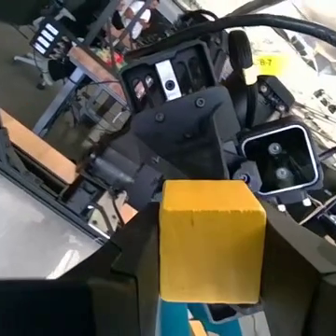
1. To pick up the yellow block at (211,240), how wide is it across in inches?
About 1.2 inches.
2. What distance separates the yellow block at (211,240) from the camera in inches?
About 3.3 inches.
